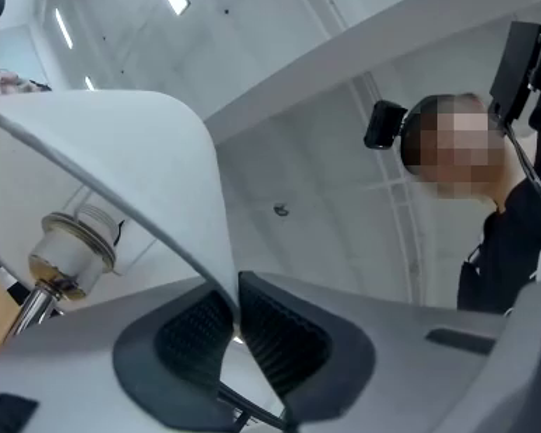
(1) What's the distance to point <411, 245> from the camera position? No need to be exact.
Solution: That's 2.8 m.
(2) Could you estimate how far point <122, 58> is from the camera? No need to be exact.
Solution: About 3.0 m from the camera.
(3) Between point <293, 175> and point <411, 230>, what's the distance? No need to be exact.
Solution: Looks like 1.8 m.
